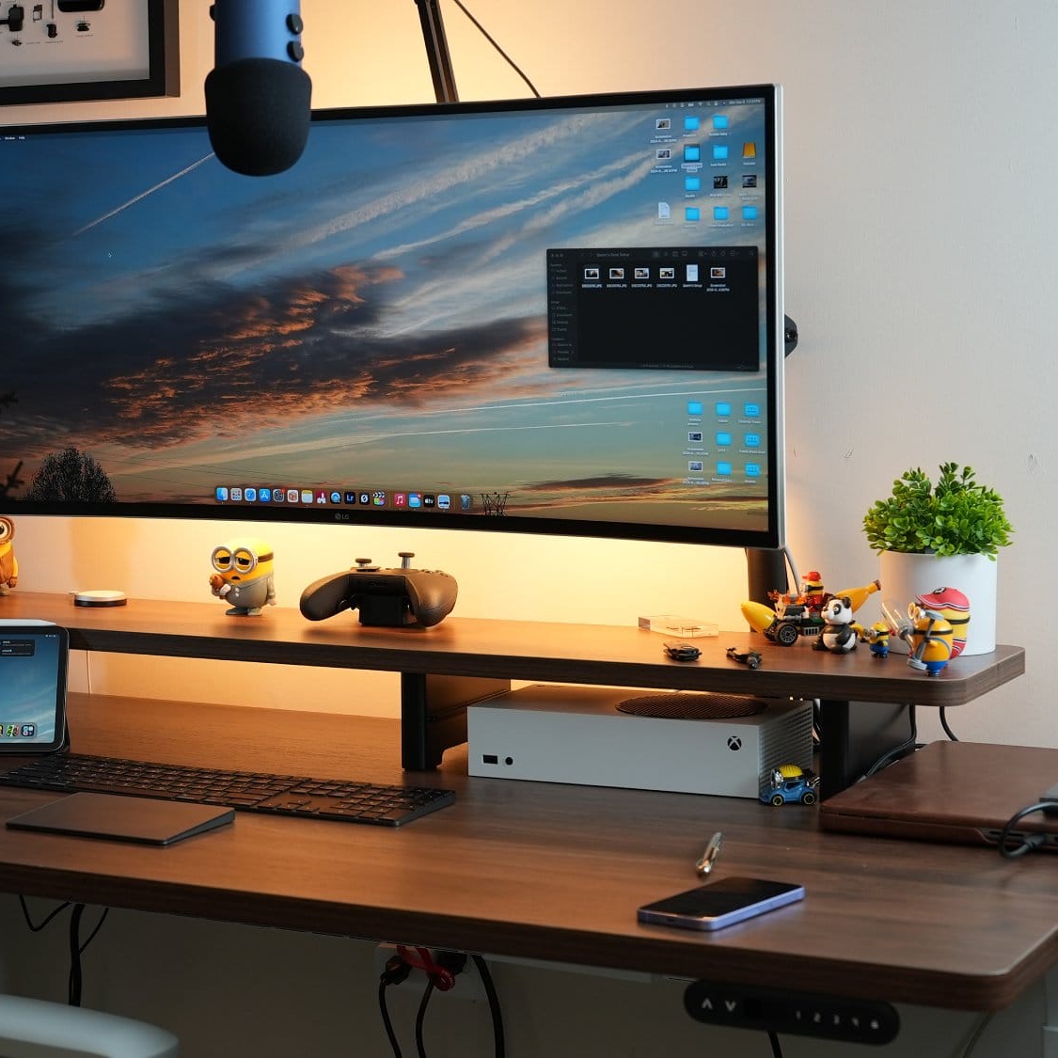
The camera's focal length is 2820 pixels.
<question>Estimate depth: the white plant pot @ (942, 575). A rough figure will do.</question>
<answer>2.7 m</answer>
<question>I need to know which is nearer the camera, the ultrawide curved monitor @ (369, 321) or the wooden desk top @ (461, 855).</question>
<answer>the wooden desk top</answer>
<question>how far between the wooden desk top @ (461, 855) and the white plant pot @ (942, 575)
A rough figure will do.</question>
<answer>0.6 m</answer>
